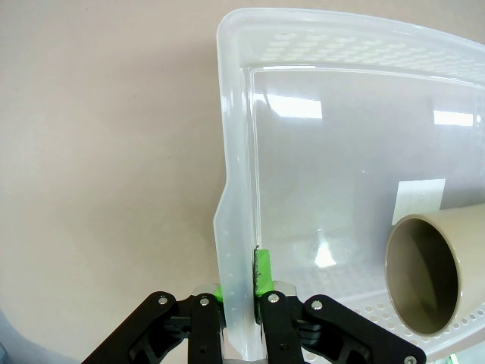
is the camera less than 0.06 meters away from the basket wall at pixel (236, 174)
Format: JSON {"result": false}
Tell me the distance from the viewpoint to the spot at (11, 103). Answer in metres. Round it. Format: JSON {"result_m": 0.19}
The spot at (440, 122) closer than the spot at (371, 331)? Format: JSON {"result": false}
How far away does the spot at (198, 307) sit from the point where this was shot in metres? Round it. Format: JSON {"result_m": 0.10}
How far into the scene is the spot at (258, 223), counting from the camera in metres? Round it. Format: JSON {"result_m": 0.21}
In three-dimensional space, how far apart are the basket wall at pixel (236, 174) and the spot at (258, 223) in metres? Round it. Format: JSON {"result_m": 0.11}
